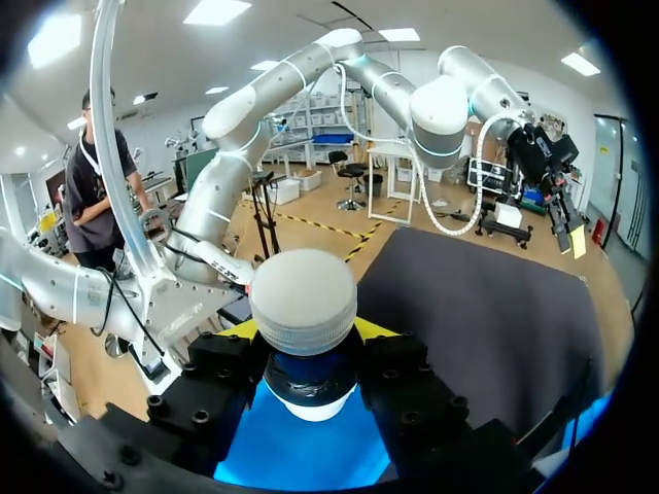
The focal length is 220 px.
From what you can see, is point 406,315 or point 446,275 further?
point 446,275

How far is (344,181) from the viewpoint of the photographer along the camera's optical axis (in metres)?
3.314

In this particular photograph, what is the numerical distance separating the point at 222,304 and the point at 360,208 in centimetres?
218.5

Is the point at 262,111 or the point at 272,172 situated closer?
the point at 262,111

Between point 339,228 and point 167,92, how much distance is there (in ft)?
15.951

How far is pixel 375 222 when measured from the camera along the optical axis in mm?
2153

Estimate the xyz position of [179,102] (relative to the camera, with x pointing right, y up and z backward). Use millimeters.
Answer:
(-3461, 3488, -3824)

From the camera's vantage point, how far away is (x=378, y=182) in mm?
2534

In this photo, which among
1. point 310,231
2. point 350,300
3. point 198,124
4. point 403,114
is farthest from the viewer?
point 198,124

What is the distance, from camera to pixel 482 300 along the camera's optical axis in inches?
12.36

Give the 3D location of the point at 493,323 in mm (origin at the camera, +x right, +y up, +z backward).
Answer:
(306, -144, -265)

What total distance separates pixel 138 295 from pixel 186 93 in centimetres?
562.4

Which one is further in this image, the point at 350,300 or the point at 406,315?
the point at 406,315

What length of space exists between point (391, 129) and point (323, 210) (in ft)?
8.059

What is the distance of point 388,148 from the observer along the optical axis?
197.6 centimetres

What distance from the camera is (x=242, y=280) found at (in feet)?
1.385

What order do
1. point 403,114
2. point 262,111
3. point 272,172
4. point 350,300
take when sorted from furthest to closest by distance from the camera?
point 272,172, point 262,111, point 403,114, point 350,300

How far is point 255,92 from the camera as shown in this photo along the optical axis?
14.89 inches

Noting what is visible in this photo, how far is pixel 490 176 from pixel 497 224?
4.111ft

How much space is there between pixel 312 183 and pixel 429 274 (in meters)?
2.883

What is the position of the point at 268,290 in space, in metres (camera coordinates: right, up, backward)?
(-0.019, -0.019, -0.080)

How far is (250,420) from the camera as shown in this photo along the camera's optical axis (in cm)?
18.6

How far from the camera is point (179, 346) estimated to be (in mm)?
366
